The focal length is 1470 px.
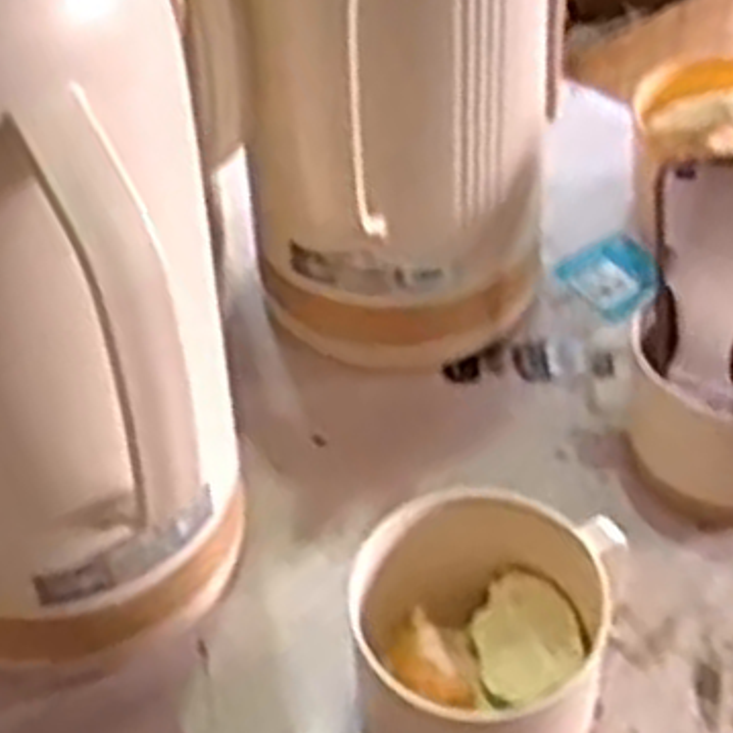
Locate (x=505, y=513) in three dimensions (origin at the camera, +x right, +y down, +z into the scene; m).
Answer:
(0.063, 0.066, 0.669)

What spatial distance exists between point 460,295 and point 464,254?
0.03 metres

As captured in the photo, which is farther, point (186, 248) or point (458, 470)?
point (458, 470)

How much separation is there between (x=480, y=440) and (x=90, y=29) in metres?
0.34

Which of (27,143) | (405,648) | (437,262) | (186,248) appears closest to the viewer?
(27,143)

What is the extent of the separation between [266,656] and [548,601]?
0.13 meters

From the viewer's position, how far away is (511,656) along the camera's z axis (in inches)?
26.24

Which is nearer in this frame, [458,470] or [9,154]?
[9,154]

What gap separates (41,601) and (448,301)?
0.26 m

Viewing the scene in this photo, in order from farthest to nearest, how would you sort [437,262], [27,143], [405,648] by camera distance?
[437,262] > [405,648] > [27,143]

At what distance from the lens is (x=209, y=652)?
0.69m

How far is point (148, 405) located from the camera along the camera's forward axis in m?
0.51

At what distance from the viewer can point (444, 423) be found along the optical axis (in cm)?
78.1

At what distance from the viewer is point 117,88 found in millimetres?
529

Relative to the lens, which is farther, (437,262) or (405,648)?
(437,262)

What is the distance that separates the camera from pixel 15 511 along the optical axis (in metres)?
0.60

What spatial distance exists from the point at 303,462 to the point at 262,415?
0.118ft

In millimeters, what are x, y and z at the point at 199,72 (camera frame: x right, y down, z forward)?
(-76, -134, 667)

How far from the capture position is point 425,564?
2.219 feet

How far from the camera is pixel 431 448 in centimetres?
76.9

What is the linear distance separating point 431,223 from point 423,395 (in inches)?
4.38

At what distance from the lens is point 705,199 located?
2.375ft

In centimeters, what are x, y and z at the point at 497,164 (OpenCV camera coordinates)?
(6.4, -9.9, 71.8)
